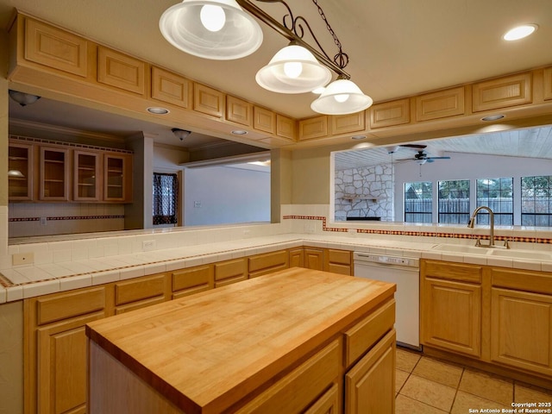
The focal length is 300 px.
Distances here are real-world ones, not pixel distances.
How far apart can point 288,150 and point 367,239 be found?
161 centimetres

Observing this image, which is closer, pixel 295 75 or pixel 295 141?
pixel 295 75

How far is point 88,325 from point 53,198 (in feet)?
14.2

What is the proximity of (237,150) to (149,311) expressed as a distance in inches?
175

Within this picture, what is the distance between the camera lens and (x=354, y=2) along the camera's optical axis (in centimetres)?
160

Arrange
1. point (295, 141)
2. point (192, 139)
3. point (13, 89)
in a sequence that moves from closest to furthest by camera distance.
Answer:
point (13, 89)
point (295, 141)
point (192, 139)

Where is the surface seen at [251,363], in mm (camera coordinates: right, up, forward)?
(-62, -394, 755)

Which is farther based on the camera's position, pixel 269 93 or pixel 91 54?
pixel 269 93

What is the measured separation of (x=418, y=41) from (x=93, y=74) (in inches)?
83.9

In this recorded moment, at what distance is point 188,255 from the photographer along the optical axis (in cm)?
243

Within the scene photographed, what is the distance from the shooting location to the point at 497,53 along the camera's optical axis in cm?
211

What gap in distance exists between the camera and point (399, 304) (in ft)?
8.81

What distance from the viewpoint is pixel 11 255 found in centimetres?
189

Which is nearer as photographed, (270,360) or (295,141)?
(270,360)

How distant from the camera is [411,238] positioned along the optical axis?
3.25 metres

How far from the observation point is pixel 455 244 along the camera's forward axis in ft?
9.77

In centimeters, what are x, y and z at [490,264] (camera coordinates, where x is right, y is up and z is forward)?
(162, -43, 226)

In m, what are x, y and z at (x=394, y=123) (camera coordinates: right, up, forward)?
(1.18, 0.83, 2.99)

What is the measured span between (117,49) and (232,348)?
2.11 meters

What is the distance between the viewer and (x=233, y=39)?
3.68ft

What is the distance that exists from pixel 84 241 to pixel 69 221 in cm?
308

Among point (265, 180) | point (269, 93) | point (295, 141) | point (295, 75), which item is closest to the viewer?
point (295, 75)

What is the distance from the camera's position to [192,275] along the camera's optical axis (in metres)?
2.31
